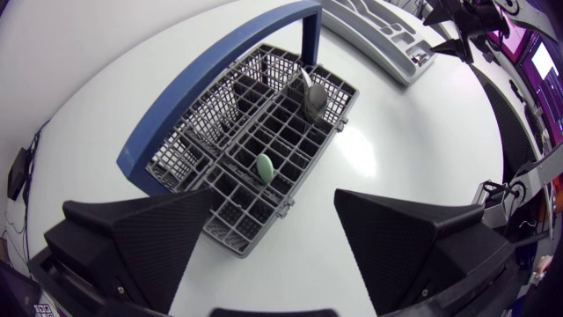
Find the real distance, not the image one, between the steel spoon at (312,97) and the blue arched handle at (201,70). Answer in a sentence. Answer: A string stretched from the steel spoon at (312,97) to the blue arched handle at (201,70) would measure 4.6 inches.
How do the steel spoon at (312,97) and the blue arched handle at (201,70) compare, which is closer to the camera? Answer in a sentence. Answer: The steel spoon at (312,97) and the blue arched handle at (201,70) differ in depth, and the closer of them is the blue arched handle.
Give me the depth of pixel (287,93). Answer in a sentence. Answer: Pixel (287,93) lies at roughly 8.5 inches from the camera.
Let me know how far beyond pixel (219,285) pixel (437,156) sits along the viewing direction. Answer in a sentence. Answer: The camera's distance to pixel (437,156) is greater than its distance to pixel (219,285) by 3.2 inches.
Is pixel (296,247) or is pixel (164,41) the farther one from the camera? Answer in a sentence. Answer: Of pixel (296,247) and pixel (164,41), the one farther from the camera is pixel (164,41).
